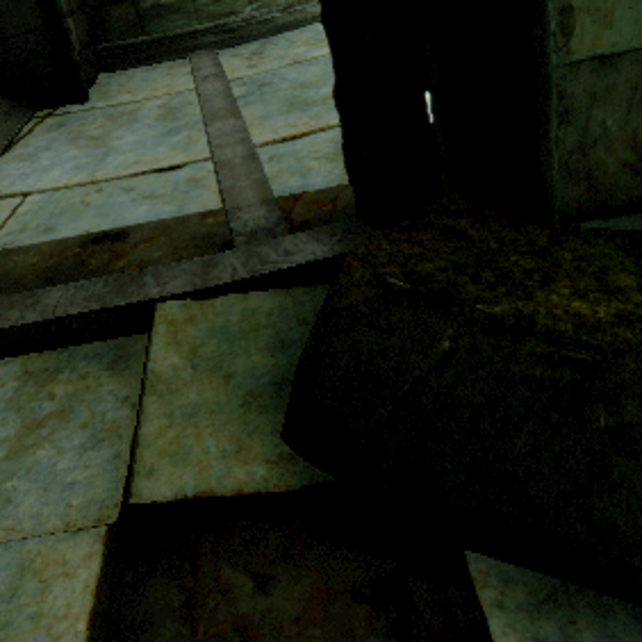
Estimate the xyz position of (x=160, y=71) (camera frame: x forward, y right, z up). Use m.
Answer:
(5.63, -1.33, 2.07)

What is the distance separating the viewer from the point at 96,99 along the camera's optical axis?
5280 mm

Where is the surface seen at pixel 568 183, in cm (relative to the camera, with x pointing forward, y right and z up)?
(223, 73, 43)

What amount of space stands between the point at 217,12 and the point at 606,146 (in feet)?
15.6

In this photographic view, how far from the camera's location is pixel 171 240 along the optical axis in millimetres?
3116

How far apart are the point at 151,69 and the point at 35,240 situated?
2.92 metres

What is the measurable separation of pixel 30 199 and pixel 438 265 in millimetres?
2786

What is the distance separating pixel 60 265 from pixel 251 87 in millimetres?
2325

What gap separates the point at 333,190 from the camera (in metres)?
3.26

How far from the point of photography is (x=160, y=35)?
5953 mm

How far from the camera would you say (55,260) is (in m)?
3.13

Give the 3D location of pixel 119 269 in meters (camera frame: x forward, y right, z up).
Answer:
(2.98, -0.85, 0.23)

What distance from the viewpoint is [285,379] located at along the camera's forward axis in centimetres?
211

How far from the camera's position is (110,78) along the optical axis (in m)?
5.73

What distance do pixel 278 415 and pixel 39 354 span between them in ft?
3.29

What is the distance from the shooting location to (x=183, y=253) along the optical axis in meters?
3.00

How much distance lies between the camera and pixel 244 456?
6.28 feet

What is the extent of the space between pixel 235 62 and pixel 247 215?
280cm
